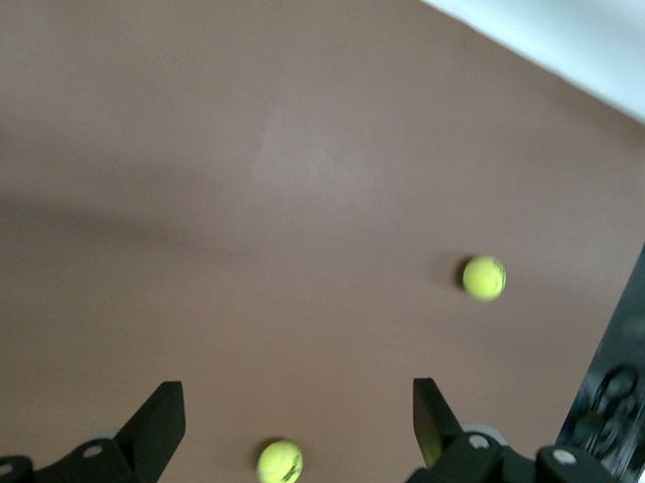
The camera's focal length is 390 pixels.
Question: From where this photo was taken, how far away is pixel (368, 399)? Tell me briefly.
Answer: I'd estimate 26.6 inches.

Question: From where this photo was taken, how far away is pixel (475, 107)? Tell me briefly.
Answer: I'd estimate 24.0 inches.

Question: From where this photo was taken, how far away is pixel (157, 193)? Tell me briefly.
Answer: I'd estimate 20.7 inches.

